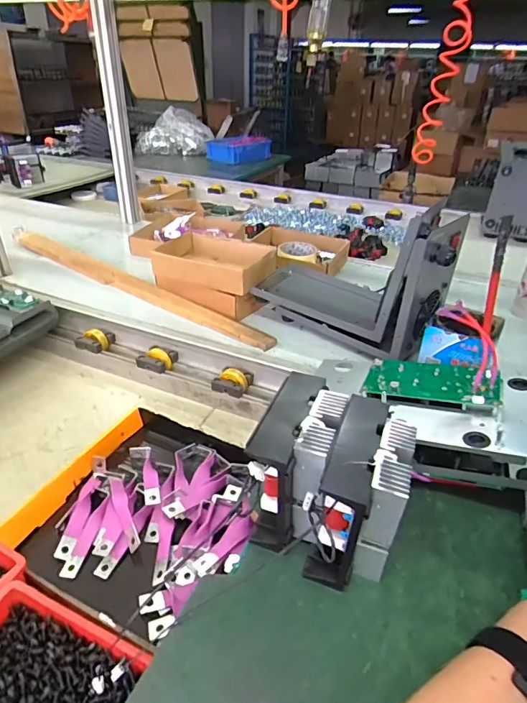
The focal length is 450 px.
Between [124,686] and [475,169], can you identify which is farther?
[475,169]

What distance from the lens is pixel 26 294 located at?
2.663 ft

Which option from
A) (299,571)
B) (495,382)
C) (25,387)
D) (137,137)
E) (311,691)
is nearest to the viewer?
(311,691)

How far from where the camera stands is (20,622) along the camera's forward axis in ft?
1.364

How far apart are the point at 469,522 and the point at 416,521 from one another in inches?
2.26

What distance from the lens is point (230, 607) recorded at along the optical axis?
1.301ft

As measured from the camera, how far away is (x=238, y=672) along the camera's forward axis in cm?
35.6

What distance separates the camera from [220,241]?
3.024ft

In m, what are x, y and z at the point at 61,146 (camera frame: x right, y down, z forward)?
(-0.967, -0.977, 2.139)

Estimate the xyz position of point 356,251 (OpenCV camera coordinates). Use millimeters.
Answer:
(260, -279, 1252)

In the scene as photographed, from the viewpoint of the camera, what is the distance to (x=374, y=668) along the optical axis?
35.8 centimetres

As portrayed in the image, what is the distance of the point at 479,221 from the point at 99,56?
113.9 centimetres

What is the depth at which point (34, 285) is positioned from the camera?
0.924 meters

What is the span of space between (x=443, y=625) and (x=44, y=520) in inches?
17.80

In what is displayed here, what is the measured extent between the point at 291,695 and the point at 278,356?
0.482m

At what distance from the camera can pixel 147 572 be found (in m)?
0.508

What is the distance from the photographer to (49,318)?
81.7 cm

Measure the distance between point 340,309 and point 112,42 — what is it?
848mm

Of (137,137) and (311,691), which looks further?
(137,137)

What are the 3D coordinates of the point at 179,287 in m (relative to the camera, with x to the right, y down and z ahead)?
(-0.162, -0.124, 0.863)

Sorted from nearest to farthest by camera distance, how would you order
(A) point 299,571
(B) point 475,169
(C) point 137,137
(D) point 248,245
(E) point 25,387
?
(A) point 299,571
(E) point 25,387
(D) point 248,245
(B) point 475,169
(C) point 137,137

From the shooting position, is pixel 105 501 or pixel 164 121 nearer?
pixel 105 501

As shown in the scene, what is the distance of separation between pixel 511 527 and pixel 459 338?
24.8 centimetres
